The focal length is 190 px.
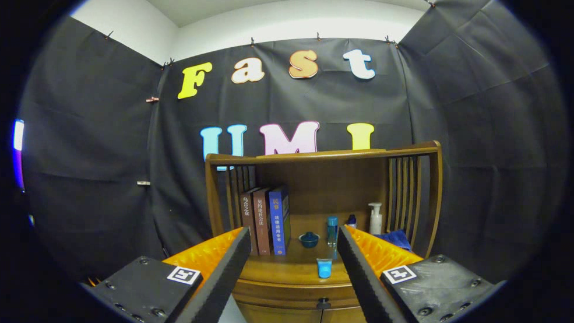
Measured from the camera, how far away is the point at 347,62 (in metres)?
1.063

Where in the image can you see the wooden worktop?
(278, 269)

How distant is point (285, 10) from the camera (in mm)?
1344

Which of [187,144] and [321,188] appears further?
[187,144]

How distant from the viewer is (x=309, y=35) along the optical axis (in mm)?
1238

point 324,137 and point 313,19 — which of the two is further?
point 313,19

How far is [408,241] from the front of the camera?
44.5 centimetres

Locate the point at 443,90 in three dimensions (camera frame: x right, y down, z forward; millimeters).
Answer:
(855, -432, 706)

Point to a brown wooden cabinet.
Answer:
(290, 319)

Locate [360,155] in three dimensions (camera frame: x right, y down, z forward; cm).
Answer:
(14.5, -1.3, 35.8)

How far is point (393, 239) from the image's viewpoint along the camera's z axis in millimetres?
465

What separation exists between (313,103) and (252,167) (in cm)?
60.8

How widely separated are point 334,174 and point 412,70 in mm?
1034

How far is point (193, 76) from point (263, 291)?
1538mm

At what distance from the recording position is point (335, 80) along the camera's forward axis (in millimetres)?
1060

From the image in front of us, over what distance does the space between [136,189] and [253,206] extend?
99.7 centimetres

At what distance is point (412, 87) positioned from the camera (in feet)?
3.120

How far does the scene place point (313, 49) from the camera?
1.114m

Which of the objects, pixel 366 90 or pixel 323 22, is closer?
pixel 366 90

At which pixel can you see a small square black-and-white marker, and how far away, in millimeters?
[183, 275], 63 millimeters

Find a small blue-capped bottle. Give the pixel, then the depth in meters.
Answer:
(351, 220), 0.607 meters

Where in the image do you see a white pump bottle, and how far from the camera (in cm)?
(375, 218), 59.1 cm

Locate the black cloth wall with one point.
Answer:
[92,157]
